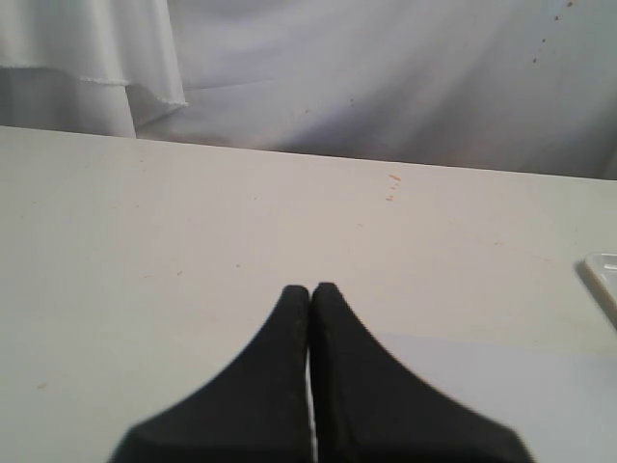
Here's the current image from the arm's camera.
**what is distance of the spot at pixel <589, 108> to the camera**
75.4 cm

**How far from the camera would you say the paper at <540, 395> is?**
34.1 cm

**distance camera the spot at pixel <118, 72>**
74.5 cm

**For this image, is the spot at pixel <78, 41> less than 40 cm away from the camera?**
no

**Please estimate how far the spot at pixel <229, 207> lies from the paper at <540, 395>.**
35.4 cm

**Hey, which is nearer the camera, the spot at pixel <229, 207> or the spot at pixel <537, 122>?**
the spot at pixel <229, 207>

